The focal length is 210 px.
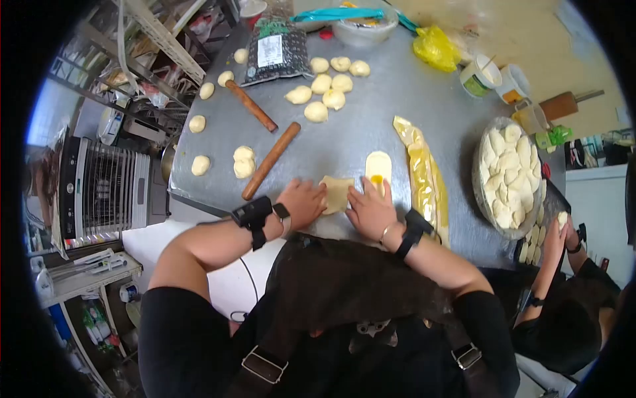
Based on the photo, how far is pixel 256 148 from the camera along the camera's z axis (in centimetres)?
50.9

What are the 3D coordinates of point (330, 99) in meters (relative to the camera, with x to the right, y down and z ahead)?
(-0.005, -0.258, 0.489)

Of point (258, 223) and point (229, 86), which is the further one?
point (229, 86)

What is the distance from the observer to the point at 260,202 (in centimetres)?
33.7

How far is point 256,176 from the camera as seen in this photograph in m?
0.476

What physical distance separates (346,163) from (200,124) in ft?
1.448

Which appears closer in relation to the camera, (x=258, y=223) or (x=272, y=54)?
(x=258, y=223)

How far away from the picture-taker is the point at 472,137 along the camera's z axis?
1.711 ft

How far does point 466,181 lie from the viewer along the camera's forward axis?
1.720ft

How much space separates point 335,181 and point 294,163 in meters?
0.116

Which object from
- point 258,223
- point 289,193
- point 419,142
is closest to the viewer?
point 258,223

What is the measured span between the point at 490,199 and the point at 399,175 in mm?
350

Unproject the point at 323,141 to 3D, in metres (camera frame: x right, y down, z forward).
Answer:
(-0.022, -0.149, 0.518)

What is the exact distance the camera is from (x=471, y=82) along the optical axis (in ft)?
1.586

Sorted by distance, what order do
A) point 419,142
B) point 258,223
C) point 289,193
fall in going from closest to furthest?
point 258,223 → point 289,193 → point 419,142

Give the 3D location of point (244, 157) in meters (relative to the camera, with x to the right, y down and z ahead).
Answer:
(-0.222, -0.105, 0.481)

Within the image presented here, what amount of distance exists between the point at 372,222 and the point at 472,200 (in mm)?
361

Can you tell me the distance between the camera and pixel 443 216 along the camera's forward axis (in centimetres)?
48.3

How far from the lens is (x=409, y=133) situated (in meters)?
0.497

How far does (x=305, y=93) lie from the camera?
1.614 feet

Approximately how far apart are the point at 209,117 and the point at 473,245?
0.908 m

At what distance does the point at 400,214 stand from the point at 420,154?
0.166 meters

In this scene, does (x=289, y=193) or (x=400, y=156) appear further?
(x=400, y=156)
